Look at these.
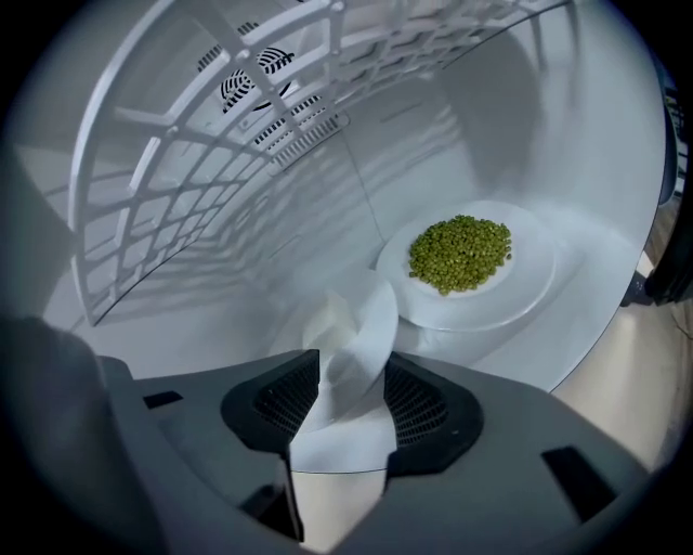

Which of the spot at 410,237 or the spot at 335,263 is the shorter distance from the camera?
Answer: The spot at 410,237
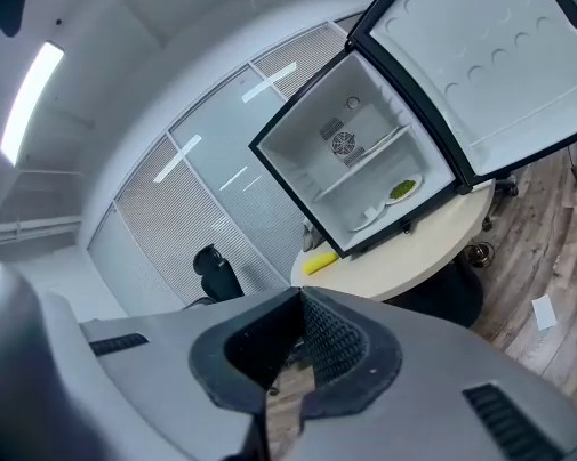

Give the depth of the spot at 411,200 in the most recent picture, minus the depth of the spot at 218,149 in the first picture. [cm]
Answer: 28.1 centimeters
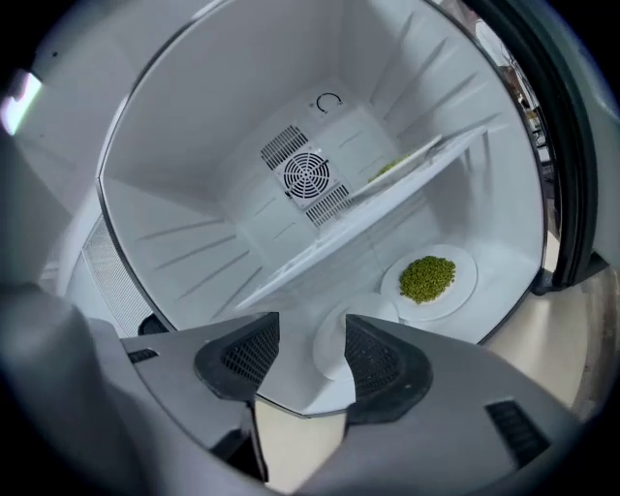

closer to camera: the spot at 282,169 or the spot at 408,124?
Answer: The spot at 408,124
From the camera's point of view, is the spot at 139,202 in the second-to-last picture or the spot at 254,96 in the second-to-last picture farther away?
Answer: The spot at 139,202 in the second-to-last picture
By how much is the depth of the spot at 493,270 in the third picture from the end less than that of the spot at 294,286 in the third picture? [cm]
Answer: 22.0 centimeters
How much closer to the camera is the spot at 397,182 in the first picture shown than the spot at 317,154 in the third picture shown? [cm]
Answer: 6.7 centimeters
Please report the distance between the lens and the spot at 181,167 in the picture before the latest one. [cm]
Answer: 152.9 centimeters
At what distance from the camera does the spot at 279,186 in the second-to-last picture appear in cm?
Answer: 149.3 centimeters
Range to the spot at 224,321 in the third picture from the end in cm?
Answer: 14.8 centimeters
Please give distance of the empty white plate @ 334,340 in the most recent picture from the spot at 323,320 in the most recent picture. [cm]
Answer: 7.2 centimeters
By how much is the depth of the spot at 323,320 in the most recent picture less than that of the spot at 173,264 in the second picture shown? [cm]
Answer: 144.5 centimeters
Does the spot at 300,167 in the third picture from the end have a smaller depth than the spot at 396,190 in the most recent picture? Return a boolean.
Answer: False
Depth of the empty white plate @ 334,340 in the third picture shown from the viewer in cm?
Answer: 21.5 centimeters
